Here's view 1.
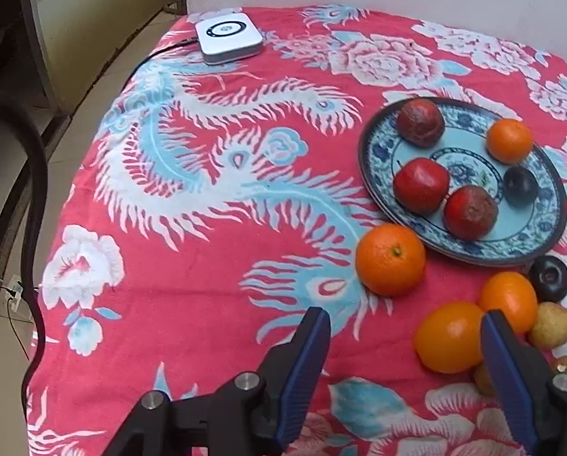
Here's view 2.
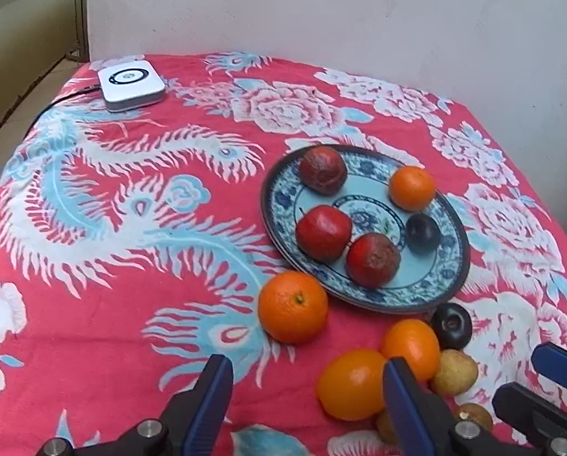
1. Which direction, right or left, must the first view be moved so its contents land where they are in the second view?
Left
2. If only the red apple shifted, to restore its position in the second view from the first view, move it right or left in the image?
Left
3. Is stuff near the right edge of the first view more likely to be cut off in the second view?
No
